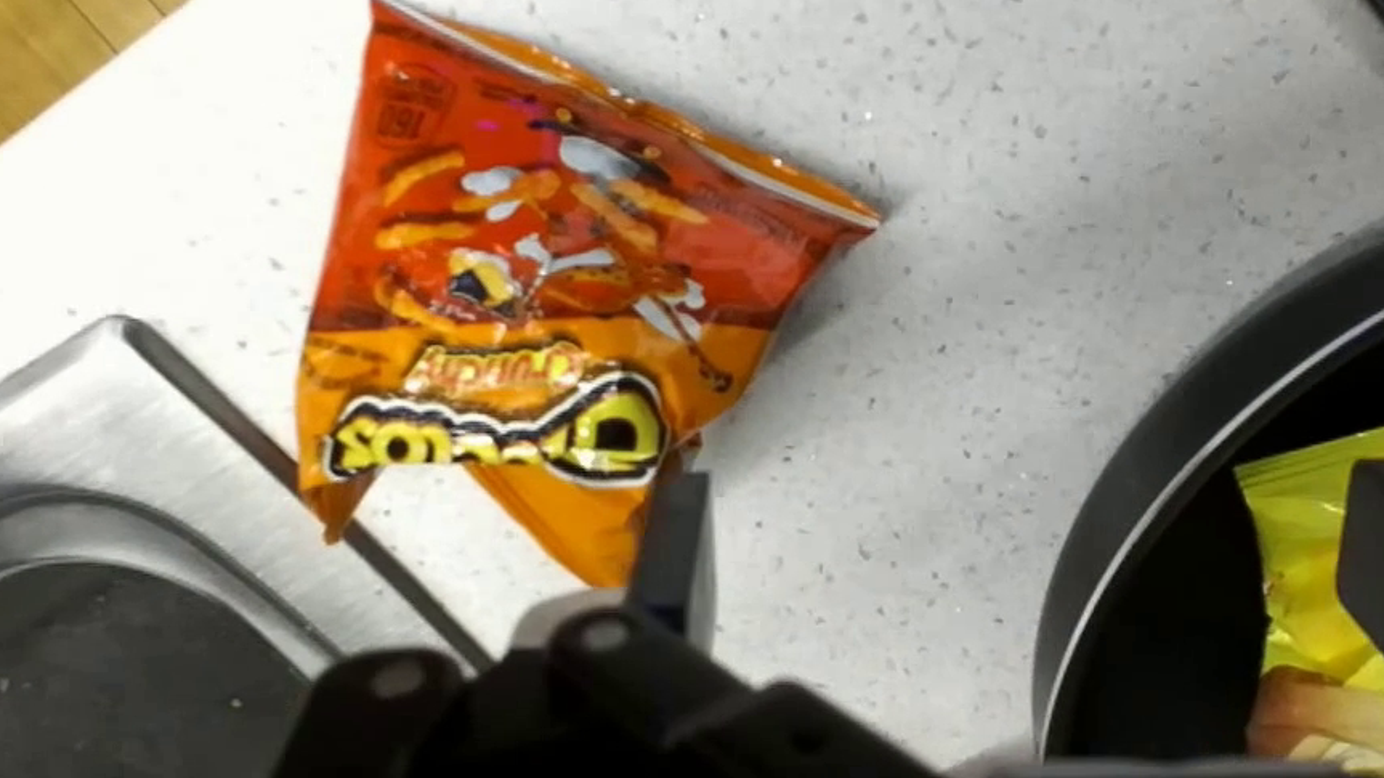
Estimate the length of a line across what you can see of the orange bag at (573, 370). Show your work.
Real size: about 10.1 cm
Endpoints: (538, 544), (629, 96)
Size in pixels = sqrt((629 - 538)^2 + (544 - 96)^2) = 457 px
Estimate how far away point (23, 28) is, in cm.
106.4
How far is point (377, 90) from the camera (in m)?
0.251
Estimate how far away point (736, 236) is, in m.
0.253
